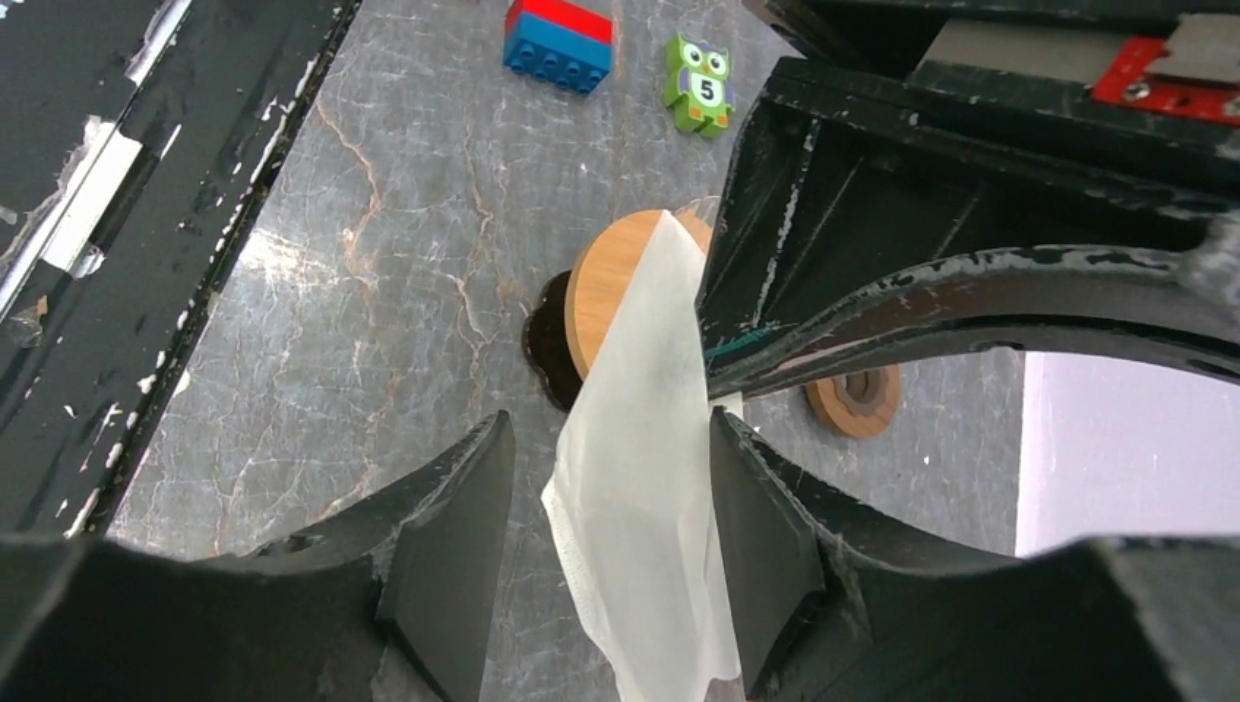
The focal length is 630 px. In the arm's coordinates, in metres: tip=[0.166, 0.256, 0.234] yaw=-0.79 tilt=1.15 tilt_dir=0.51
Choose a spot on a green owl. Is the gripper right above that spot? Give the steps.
Green owl: at (699, 95)
Going straight down, the gripper lands at: (397, 450)
Gap right in the image ≈ 0.196 m
Gap up in the image ≈ 0.263 m
Image right, in the arm's axes = (cos(yaw), sin(yaw)) = (cos(-0.79), sin(-0.79)) = (0.704, -0.710)
Image up, in the arm's axes = (-sin(yaw), cos(yaw)) = (0.710, 0.704)
Move = gap right × image right + gap up × image up = 0.196 × (0.704, -0.710) + 0.263 × (0.710, 0.704) = (0.325, 0.046) m
Goal = tip + move = (0.166, 0.256) + (0.325, 0.046) = (0.491, 0.302) m
Distance to move = √(0.325² + 0.046²) = 0.328 m
Lined up (within 0.02 m)? 0.328 ≥ 0.02, so no
